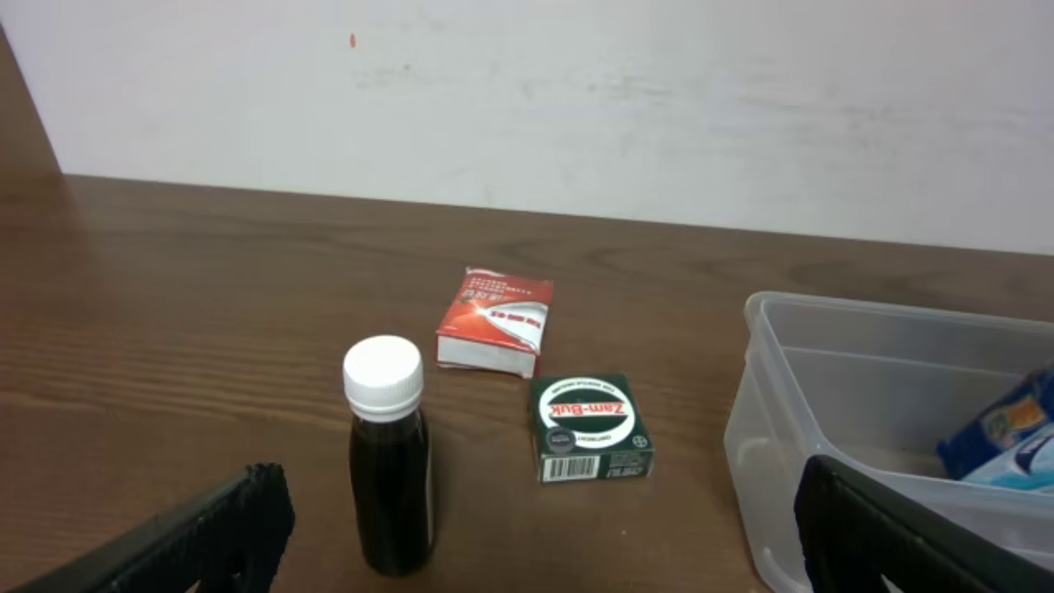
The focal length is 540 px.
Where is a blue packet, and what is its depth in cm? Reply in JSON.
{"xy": [1018, 414], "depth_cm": 27.2}
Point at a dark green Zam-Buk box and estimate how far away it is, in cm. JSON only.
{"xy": [590, 434], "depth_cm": 29.5}
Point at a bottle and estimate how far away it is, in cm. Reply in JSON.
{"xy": [389, 453], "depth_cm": 20.8}
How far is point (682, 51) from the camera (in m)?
0.522
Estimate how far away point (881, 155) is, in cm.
56.3
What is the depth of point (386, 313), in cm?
42.5
